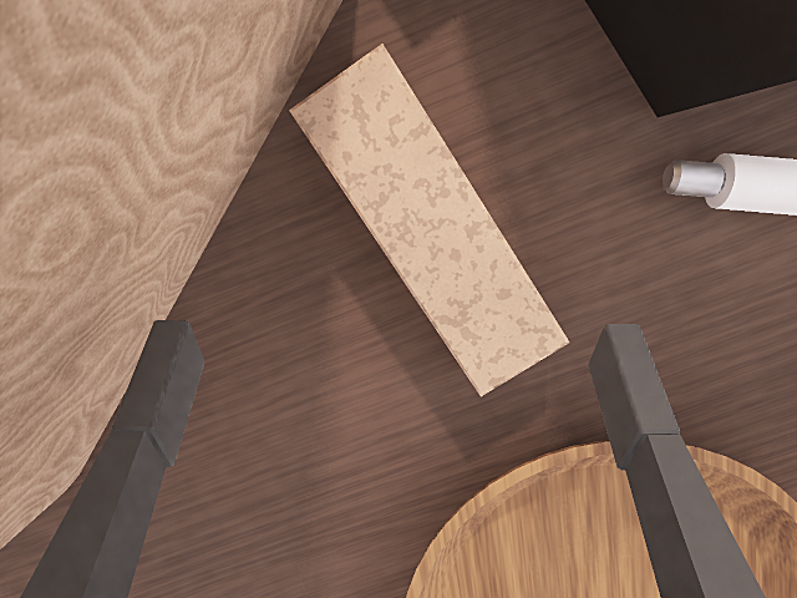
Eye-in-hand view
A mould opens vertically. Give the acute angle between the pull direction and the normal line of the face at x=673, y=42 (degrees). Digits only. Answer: 90
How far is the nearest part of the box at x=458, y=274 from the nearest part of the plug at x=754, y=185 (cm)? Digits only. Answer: 4.5
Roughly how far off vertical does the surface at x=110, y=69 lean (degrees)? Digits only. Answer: 0
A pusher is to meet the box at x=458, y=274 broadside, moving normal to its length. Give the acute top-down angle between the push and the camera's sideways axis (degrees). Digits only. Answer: 38
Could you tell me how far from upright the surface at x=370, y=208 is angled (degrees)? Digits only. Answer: 90
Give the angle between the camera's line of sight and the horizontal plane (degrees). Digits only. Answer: 78
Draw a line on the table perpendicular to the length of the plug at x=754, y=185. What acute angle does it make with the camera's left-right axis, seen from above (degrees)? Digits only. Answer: 90
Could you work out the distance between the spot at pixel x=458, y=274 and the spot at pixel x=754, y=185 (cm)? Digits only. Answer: 8.1
